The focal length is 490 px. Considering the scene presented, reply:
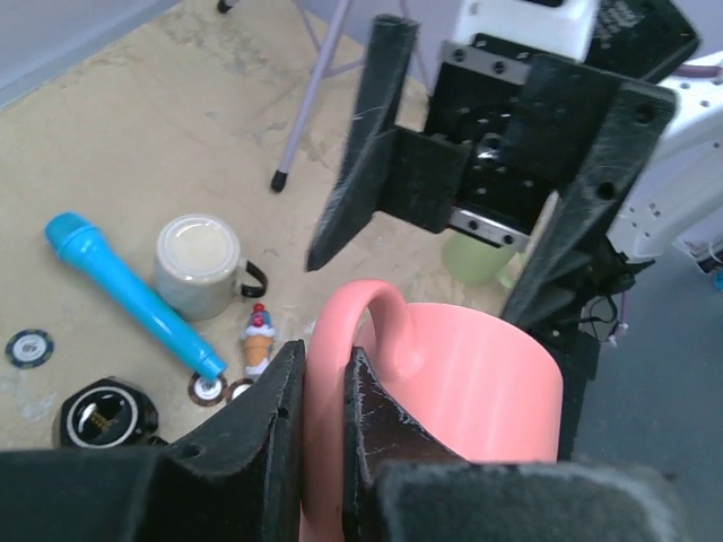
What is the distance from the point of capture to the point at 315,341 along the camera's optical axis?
0.127m

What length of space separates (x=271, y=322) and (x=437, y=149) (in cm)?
36.8

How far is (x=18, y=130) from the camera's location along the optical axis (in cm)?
56.7

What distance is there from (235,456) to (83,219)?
51.3 cm

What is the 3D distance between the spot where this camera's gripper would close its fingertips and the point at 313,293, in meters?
0.449

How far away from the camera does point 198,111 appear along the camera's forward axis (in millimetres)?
674

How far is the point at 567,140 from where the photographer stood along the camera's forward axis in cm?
21.7

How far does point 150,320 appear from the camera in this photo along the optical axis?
0.481m

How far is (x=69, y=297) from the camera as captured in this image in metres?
0.494

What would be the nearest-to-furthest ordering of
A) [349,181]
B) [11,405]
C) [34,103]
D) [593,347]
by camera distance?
1. [349,181]
2. [11,405]
3. [34,103]
4. [593,347]

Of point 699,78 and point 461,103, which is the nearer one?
point 461,103

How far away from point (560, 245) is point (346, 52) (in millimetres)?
766

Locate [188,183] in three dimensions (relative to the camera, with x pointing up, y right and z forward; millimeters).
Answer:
(111, -221, 611)

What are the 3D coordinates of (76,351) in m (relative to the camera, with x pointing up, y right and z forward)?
(-0.080, -0.283, 0.471)

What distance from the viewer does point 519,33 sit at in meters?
0.218

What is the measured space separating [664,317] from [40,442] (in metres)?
0.858

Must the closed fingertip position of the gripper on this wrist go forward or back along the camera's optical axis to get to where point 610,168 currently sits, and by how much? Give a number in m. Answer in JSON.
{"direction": "forward", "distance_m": 0.044}

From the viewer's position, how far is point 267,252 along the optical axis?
60.2 centimetres

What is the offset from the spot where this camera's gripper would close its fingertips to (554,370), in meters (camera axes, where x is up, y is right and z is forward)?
(-0.009, 0.078, 0.023)

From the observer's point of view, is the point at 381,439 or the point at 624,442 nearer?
the point at 381,439

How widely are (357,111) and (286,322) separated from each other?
0.373 meters

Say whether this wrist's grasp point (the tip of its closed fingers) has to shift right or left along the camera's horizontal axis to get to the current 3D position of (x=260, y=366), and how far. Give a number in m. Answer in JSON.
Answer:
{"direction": "left", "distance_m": 0.095}

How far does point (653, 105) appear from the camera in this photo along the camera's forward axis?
185 mm

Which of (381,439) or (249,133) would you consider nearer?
(381,439)

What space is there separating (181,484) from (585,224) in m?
0.190

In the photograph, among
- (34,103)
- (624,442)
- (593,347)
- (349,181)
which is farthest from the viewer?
(593,347)

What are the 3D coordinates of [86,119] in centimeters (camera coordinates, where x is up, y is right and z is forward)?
(19.3, -35.0, 60.7)
